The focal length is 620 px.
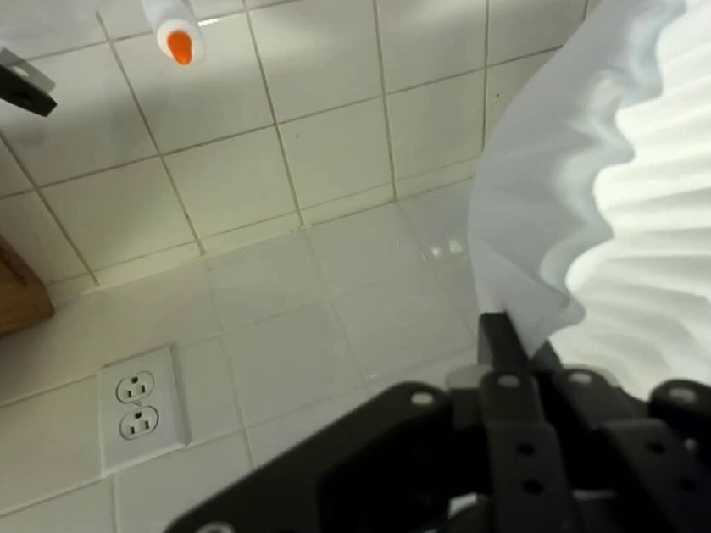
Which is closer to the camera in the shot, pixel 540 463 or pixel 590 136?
pixel 540 463

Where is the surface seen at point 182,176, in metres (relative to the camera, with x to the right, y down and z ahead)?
(-0.166, -0.087, 0.619)

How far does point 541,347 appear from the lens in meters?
0.141

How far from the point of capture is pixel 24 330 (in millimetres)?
647

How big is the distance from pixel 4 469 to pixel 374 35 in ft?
1.633

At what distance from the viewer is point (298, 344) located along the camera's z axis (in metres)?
0.598

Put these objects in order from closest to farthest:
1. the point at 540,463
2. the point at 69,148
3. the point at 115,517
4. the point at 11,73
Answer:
the point at 540,463 → the point at 11,73 → the point at 115,517 → the point at 69,148

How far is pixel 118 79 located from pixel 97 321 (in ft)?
0.803

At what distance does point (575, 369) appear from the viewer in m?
0.129

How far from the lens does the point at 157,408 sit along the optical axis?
563 mm

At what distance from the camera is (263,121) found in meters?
0.607

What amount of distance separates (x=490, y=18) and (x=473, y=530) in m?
0.602

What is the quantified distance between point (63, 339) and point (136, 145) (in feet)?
0.681

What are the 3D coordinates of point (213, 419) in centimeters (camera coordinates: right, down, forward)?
(-12.3, 13.4, 55.1)

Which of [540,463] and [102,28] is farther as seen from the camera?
[102,28]

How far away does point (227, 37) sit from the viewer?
542 mm

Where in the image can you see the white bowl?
(640, 182)

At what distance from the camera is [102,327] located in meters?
0.637
